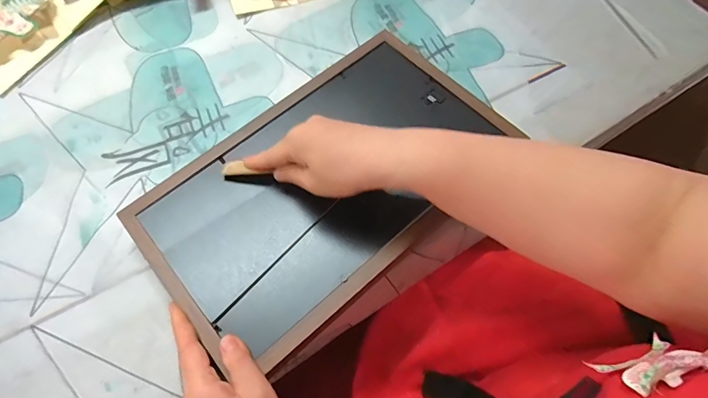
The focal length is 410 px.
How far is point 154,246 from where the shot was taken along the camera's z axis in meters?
0.354

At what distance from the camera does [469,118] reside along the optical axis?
1.392 feet

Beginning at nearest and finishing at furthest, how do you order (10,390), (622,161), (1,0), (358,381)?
(622,161) < (10,390) < (358,381) < (1,0)

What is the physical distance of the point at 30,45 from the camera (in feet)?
1.639

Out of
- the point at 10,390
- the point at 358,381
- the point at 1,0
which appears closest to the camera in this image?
the point at 10,390

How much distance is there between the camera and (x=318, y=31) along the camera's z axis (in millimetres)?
527

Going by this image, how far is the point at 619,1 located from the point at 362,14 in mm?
336

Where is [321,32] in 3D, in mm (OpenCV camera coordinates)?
(-44, -219, 527)

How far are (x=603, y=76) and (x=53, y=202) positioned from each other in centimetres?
64.1

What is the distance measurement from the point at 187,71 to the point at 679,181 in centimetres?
49.4

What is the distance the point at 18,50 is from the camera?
19.42 inches

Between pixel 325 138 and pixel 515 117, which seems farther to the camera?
pixel 515 117

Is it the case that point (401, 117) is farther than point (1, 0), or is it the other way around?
point (1, 0)

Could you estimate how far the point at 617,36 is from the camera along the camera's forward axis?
542 mm

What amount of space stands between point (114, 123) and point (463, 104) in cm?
39.6

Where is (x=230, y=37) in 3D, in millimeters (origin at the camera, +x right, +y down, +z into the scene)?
(-166, -216, 524)

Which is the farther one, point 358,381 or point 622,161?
point 358,381

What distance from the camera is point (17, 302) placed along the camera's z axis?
1.194ft

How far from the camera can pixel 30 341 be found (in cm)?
35.2

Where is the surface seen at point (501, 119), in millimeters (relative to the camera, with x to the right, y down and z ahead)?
(145, -79, 419)

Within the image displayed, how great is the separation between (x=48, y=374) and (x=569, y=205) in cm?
44.8

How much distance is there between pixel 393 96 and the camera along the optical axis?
441 millimetres

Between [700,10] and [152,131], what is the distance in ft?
2.346
